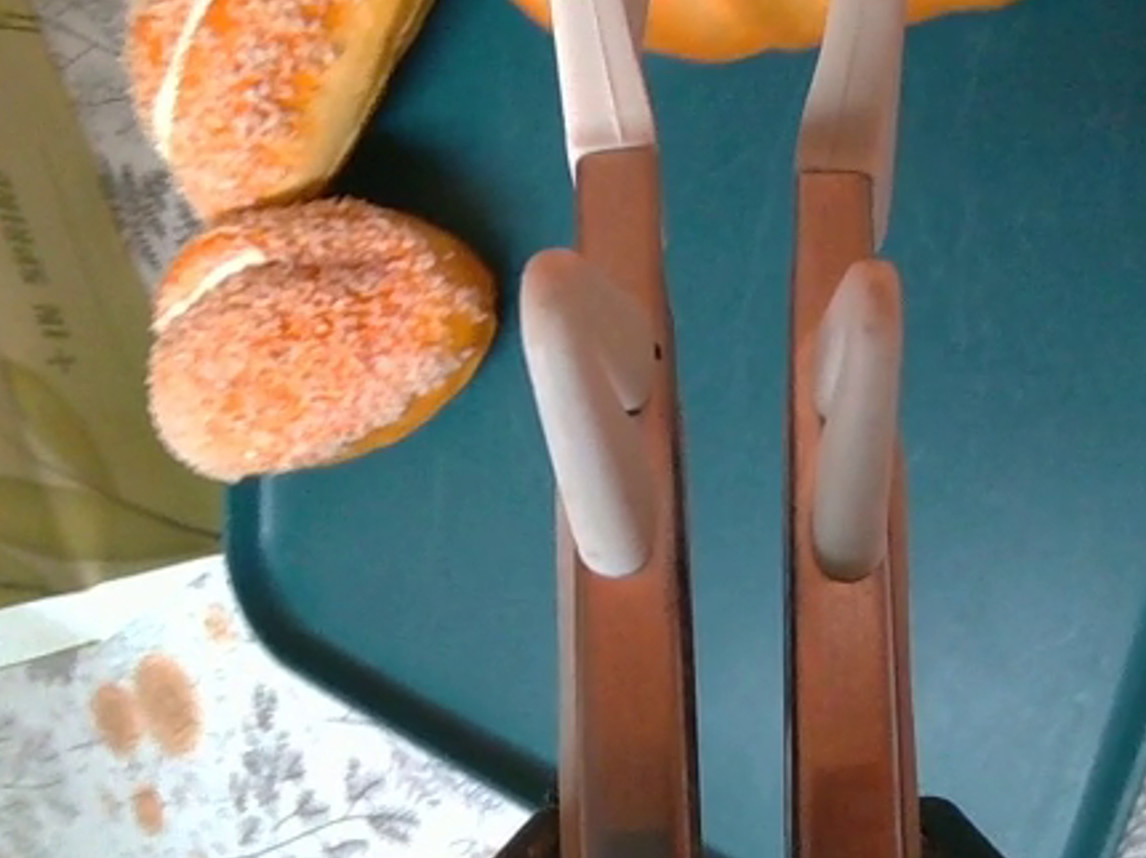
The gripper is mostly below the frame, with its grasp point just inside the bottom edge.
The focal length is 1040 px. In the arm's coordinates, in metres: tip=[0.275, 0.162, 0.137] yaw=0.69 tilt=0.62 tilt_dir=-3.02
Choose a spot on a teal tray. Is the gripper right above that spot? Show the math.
Teal tray: pixel (1134, 142)
Going straight down, the gripper lands at: (1067, 583)
Offset right in the image ~ 0.009 m
Offset up in the image ~ 0.080 m
Image right, in the arm's axes = (cos(yaw), sin(yaw)) = (cos(0.69), sin(0.69)) = (0.771, 0.637)
Image up, in the arm's axes = (-sin(yaw), cos(yaw)) = (-0.637, 0.771)
Move = offset right * image right + offset up * image up = 0.009 * (0.771, 0.637) + 0.080 * (-0.637, 0.771) = (-0.044, 0.067) m
New position = tip + move = (0.275, 0.162) + (-0.044, 0.067) = (0.231, 0.229) m
Distance to move = sqrt((-0.044)**2 + 0.067**2) = 0.080 m
Lined up (within 0.02 m)? 0.080 >= 0.02, so no
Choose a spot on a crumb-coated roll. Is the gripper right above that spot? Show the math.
Crumb-coated roll: pixel (318, 323)
Going straight down, the gripper lands at: (1067, 583)
Offset right in the image ~ -0.152 m
Offset up in the image ~ 0.053 m
Image right, in the arm's axes = (cos(yaw), sin(yaw)) = (cos(0.69), sin(0.69)) = (0.771, 0.637)
Image up, in the arm's axes = (-sin(yaw), cos(yaw)) = (-0.637, 0.771)
Move = offset right * image right + offset up * image up = -0.152 * (0.771, 0.637) + 0.053 * (-0.637, 0.771) = (-0.151, -0.056) m
New position = tip + move = (0.275, 0.162) + (-0.151, -0.056) = (0.124, 0.106) m
Distance to move = sqrt((-0.151)**2 + (-0.056)**2) = 0.161 m
Lined up (within 0.02 m)? 0.161 >= 0.02, so no
